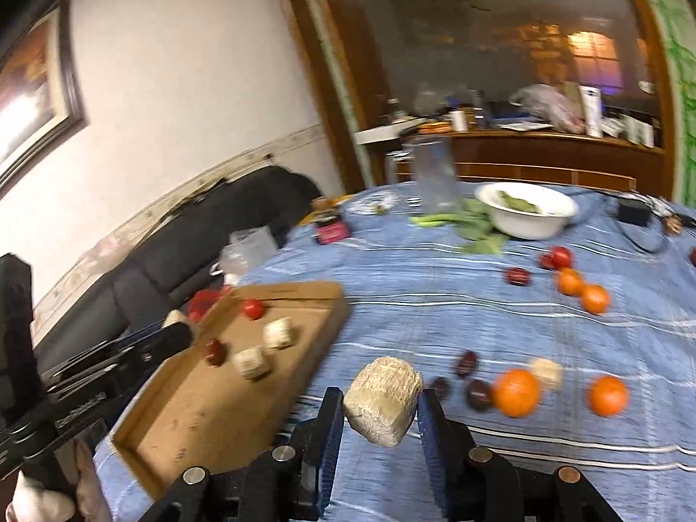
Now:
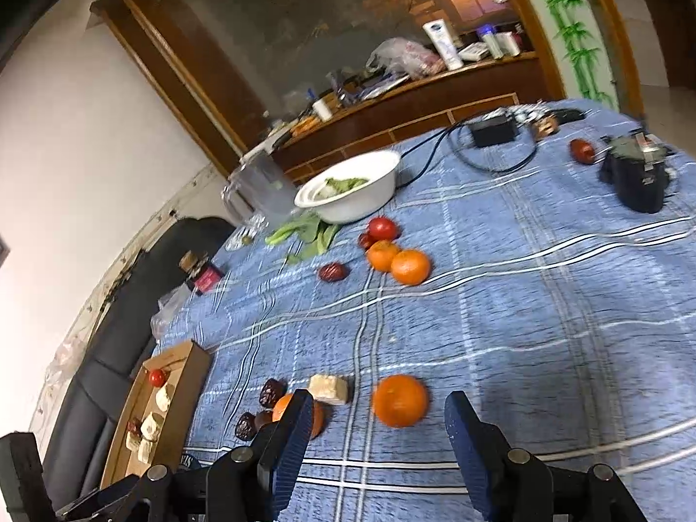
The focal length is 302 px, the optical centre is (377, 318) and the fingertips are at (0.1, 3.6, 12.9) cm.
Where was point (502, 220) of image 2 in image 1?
[651, 289]
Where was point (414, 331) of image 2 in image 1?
[603, 349]
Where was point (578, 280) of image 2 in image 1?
out of view
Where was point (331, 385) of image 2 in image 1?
[557, 371]
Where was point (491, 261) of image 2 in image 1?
[646, 316]
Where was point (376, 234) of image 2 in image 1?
[560, 260]
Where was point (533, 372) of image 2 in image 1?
[679, 398]
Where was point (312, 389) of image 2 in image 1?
[536, 370]
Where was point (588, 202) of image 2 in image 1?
out of view
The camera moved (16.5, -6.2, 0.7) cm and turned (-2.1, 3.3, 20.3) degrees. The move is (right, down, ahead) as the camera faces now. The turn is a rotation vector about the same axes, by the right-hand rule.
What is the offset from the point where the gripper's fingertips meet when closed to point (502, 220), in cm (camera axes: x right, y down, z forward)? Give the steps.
Same point in image 1: (651, 289)
Lens distortion: too large to triangulate
Depth ≈ 25.5 cm
Right of the camera ≈ 11.7 cm
Down from the camera ≈ -9.2 cm
From the fingertips = (right, down, depth) - fingertips = (11.7, -9.2, 25.5) - (0.1, 3.6, 12.9) = (11.6, -12.8, 12.6) cm
Would the fingertips close on that exact spot? no
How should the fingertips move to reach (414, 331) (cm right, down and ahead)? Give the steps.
Same point in image 1: (603, 349)
Lens distortion: too large to triangulate
Depth ≈ 22.7 cm
Right of the camera = (x - centre x) * depth / focal length = (414 - 377) * 22.7 / 302 = 2.8 cm
Down from the camera = (y - centre y) * depth / focal length = (331 - 318) * 22.7 / 302 = 1.0 cm
From the fingertips = (right, down, depth) - fingertips = (2.8, 1.0, 22.7) - (0.1, 3.6, 12.9) = (2.7, -2.6, 9.8) cm
Would the fingertips close on that exact spot? no
